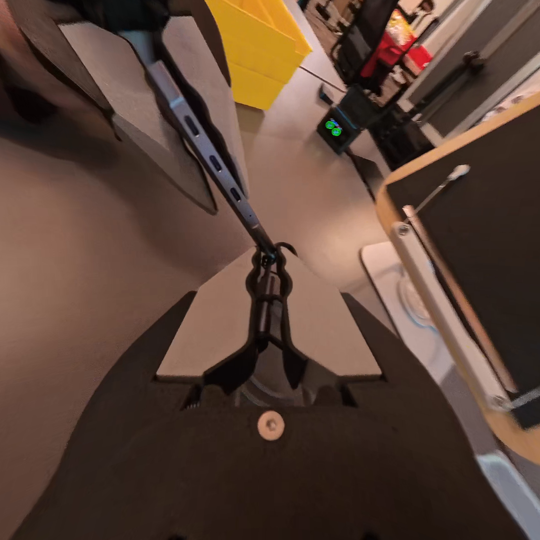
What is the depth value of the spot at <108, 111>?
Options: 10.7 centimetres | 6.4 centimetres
10.7 centimetres

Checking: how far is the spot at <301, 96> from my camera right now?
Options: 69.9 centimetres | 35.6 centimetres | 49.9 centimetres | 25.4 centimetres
49.9 centimetres

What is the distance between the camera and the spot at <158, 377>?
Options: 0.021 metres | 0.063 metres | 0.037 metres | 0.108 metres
0.063 metres

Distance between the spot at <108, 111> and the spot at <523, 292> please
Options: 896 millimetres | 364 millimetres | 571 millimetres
364 millimetres

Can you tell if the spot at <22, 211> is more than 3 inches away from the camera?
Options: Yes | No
Yes

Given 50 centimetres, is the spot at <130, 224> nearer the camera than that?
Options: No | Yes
Yes

